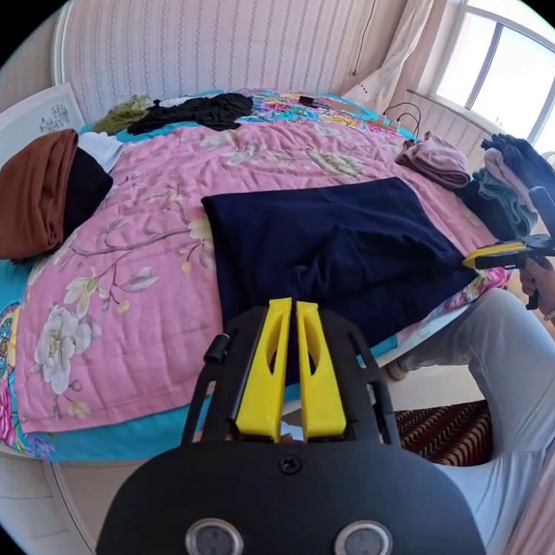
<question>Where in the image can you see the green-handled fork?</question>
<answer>No green-handled fork in view, so I can't say.</answer>
